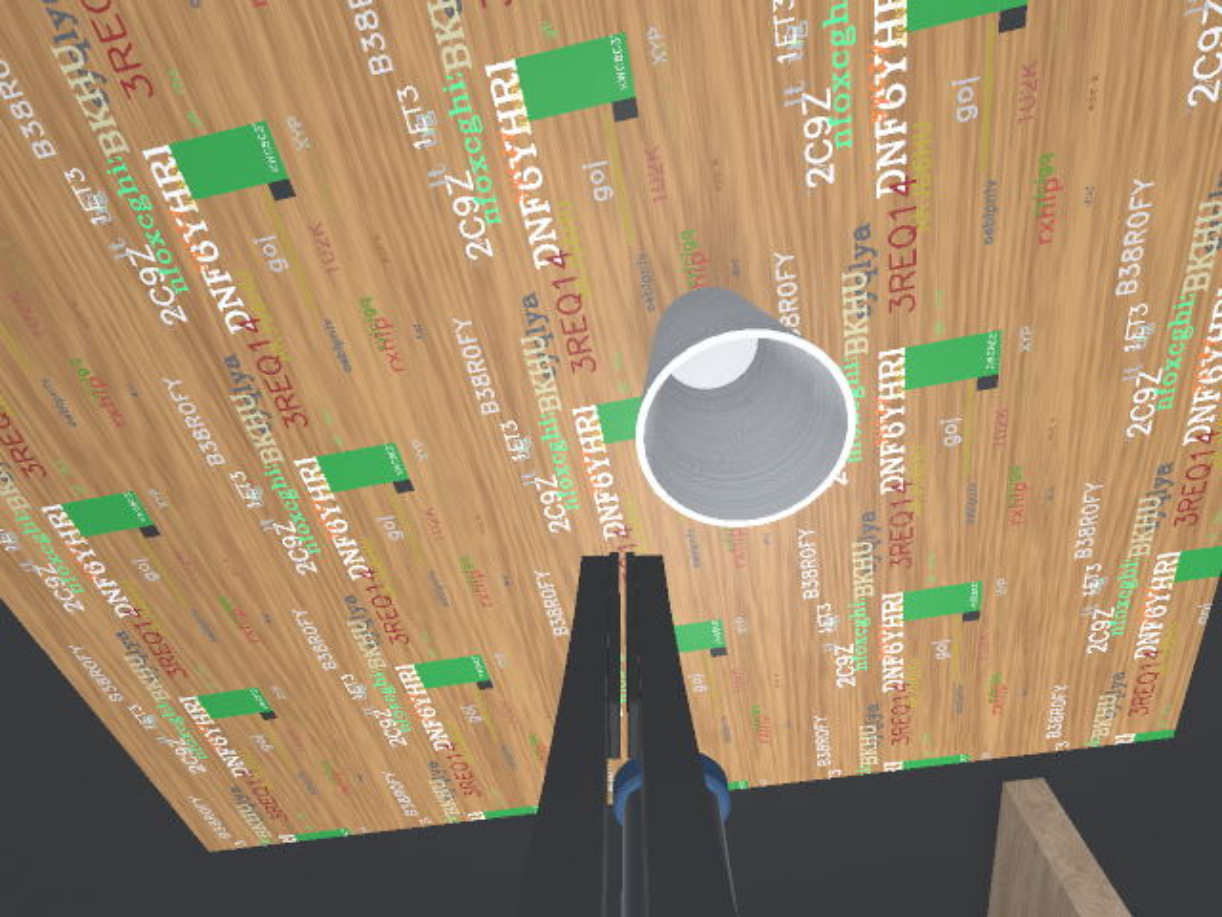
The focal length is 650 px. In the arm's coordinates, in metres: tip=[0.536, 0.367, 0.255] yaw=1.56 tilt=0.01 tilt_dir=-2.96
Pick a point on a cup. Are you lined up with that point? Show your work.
Cup: at (739, 413)
Where the gripper would land: (621, 305)
Gap right in the picture ≈ 0.057 m
Gap up in the picture ≈ -0.045 m
Picture right, in the arm's axes = (cos(yaw), sin(yaw)) = (cos(1.56), sin(1.56)) = (0.011, 1.000)
Picture up, in the arm's axes = (-sin(yaw), cos(yaw)) = (-1.000, 0.011)
Move = gap right × picture right + gap up × picture up = 0.057 × (0.011, 1.000) + (-0.045) × (-1.000, 0.011) = (0.046, 0.057) m
Target = tip + move = (0.536, 0.367) + (0.046, 0.057) = (0.582, 0.424) m
Length of the move = √(0.046² + 0.057²) = 0.073 m
Lined up (within 0.02 m)? 0.073 ≥ 0.02, so no
